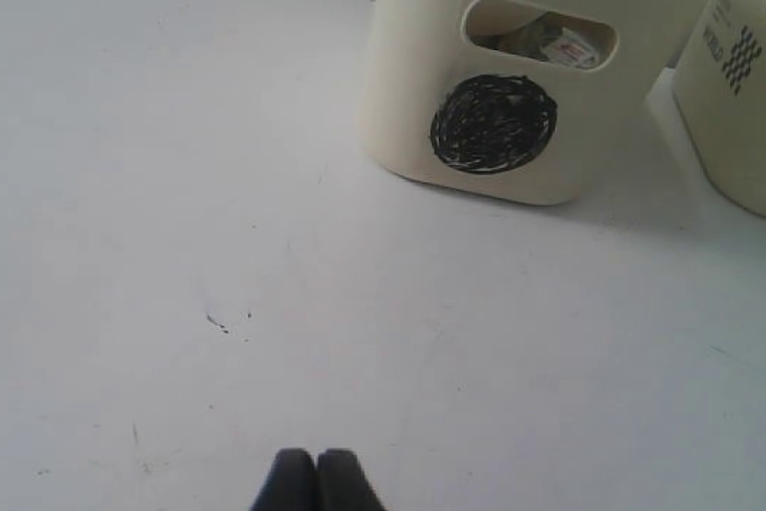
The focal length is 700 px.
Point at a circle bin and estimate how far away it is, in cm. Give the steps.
Location: (508, 101)
Endpoints: (362, 102), (641, 102)
Apparent size = 641 - 362 = 279 px
True size ≈ 14.3 cm
Distance from the camera = focal length * true size / apparent size = 700 * 14.3 / 279 = 35.9 cm
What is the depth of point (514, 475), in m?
0.276
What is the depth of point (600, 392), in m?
0.321
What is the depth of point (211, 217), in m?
0.366
